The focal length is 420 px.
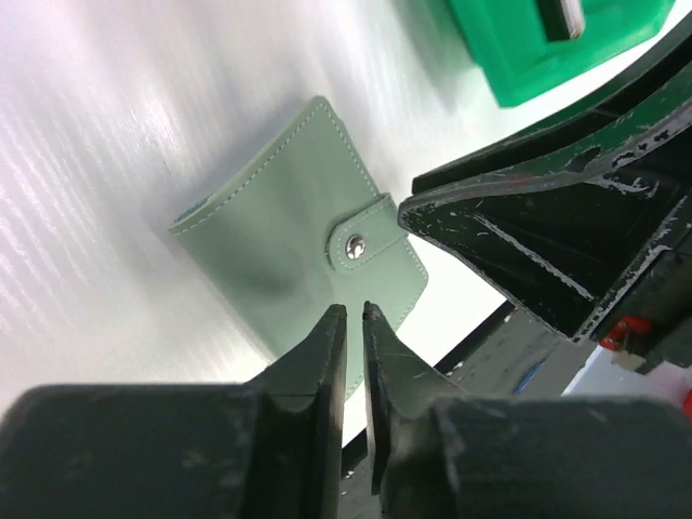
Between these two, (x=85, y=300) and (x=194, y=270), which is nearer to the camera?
(x=85, y=300)

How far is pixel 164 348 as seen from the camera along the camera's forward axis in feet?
0.478

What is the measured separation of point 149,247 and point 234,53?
72 millimetres

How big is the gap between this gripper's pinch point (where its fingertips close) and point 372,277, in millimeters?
36

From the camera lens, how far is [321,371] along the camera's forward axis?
0.284 feet

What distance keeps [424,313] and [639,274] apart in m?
0.127

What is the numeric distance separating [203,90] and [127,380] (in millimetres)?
100

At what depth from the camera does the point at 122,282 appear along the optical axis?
0.134 meters

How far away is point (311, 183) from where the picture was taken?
155 mm

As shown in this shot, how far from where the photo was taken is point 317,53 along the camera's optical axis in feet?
0.539

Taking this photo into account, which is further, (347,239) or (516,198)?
(347,239)

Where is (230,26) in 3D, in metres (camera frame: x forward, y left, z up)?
(0.142, 0.041, 0.079)

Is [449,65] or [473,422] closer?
[473,422]

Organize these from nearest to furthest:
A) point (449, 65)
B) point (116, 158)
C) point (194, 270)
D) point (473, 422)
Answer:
point (473, 422) → point (116, 158) → point (194, 270) → point (449, 65)

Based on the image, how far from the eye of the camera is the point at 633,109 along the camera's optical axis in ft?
0.355

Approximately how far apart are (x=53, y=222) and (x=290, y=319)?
8.2 centimetres

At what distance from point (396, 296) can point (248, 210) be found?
0.280 ft

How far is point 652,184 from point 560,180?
0.022m

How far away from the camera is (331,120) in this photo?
0.156m

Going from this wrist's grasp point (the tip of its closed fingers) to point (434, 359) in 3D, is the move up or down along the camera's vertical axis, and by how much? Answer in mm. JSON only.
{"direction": "down", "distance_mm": 39}

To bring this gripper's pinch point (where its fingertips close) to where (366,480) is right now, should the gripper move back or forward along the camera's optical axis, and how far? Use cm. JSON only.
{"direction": "forward", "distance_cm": 7.4}

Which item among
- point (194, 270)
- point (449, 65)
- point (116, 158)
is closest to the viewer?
point (116, 158)

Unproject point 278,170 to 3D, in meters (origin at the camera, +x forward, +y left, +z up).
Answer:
(0.147, 0.025, 0.031)

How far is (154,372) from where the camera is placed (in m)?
0.145

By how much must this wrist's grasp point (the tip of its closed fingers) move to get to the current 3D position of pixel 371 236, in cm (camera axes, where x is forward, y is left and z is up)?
(2.6, -0.7, 2.9)

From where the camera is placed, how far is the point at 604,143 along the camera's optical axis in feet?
0.359

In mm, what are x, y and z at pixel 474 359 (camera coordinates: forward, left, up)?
(270, -79, -64)
